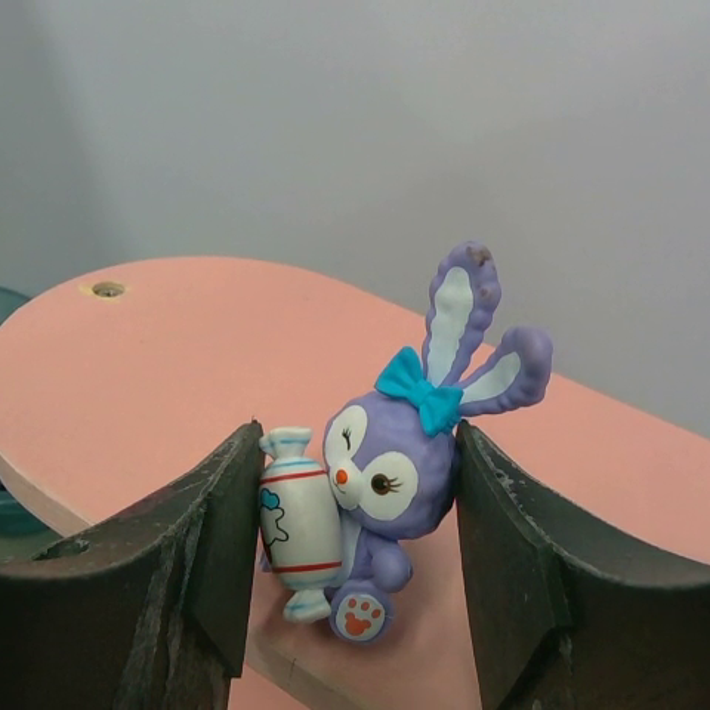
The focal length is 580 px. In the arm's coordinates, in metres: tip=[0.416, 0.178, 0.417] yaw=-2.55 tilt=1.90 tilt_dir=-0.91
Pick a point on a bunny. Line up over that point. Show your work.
Bunny: pixel (401, 475)
Spot straight below the gripper: (364, 438)
Offset right in the image ≈ 0.005 m
Offset up in the image ≈ -0.024 m
Image right, in the arm's axes = (cos(yaw), sin(yaw)) = (cos(-2.55), sin(-2.55)) = (-0.830, -0.558)
Image up, in the arm's axes = (-sin(yaw), cos(yaw)) = (0.558, -0.830)
Move = offset right * image right + offset up * image up = 0.005 * (-0.830, -0.558) + (-0.024) * (0.558, -0.830) = (-0.018, 0.017) m
New position = tip + move = (0.416, 0.178) + (-0.018, 0.017) = (0.398, 0.195) m
Length of the move = sqrt((-0.018)^2 + 0.017^2) = 0.025 m
Lined up already (within 0.02 m)? 0.025 >= 0.02, so no
